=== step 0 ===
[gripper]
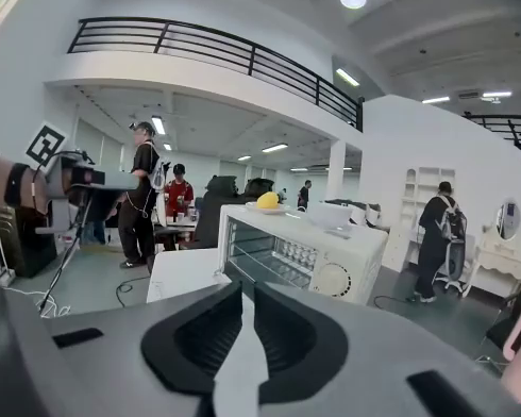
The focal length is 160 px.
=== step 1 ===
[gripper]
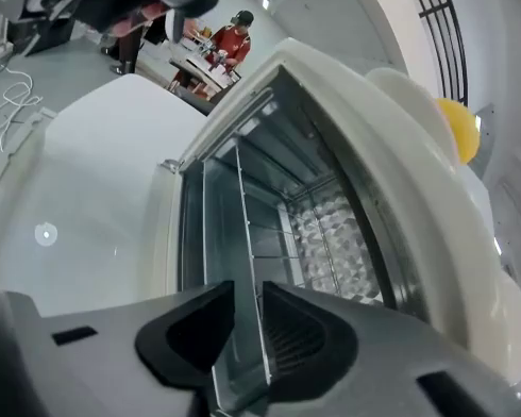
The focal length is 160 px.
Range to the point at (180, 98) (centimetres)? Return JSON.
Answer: {"result_cm": 39.2}
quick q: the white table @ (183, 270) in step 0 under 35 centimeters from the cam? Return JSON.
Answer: {"result": false}
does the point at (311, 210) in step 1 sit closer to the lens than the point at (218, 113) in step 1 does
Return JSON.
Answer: {"result": false}
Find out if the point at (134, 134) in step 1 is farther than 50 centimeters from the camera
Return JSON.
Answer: {"result": false}
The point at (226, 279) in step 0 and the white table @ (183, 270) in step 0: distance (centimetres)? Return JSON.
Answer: {"result_cm": 17.7}
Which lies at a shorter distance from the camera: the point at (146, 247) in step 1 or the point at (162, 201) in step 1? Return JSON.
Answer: {"result": "point at (146, 247) in step 1"}
